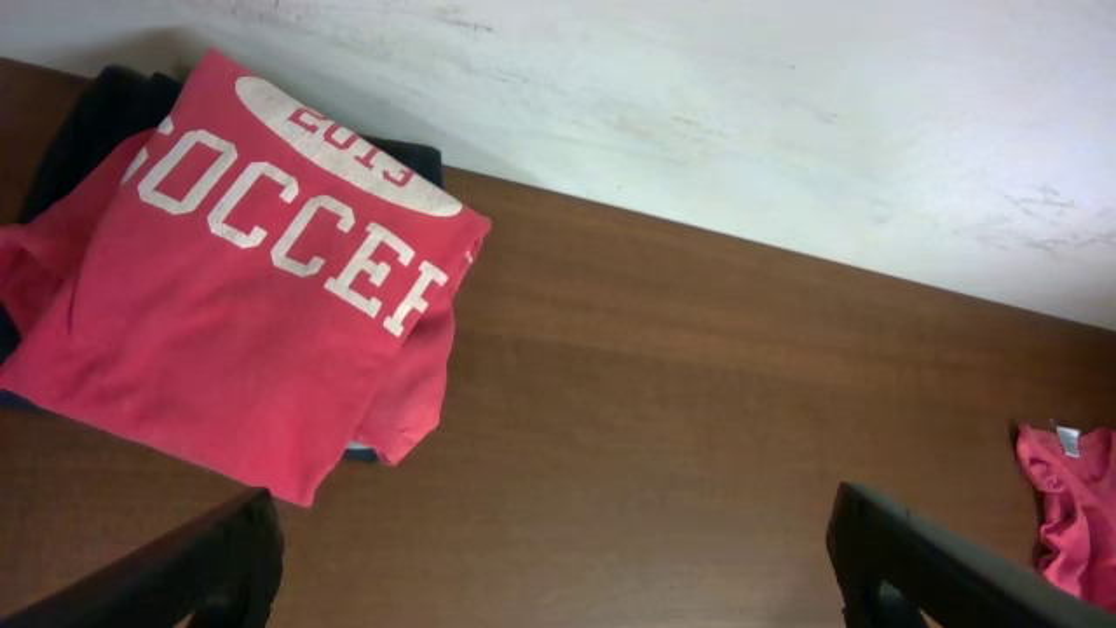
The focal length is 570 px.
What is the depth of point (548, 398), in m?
0.492
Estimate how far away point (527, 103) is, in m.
0.427
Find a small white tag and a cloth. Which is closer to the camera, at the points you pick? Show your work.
Small white tag: at (1068, 435), depth ≈ 74.9 cm
Cloth: at (218, 332), depth ≈ 30.0 cm
Compare the depths: 30.0 < 74.9
Answer: cloth
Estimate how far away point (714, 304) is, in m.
0.590
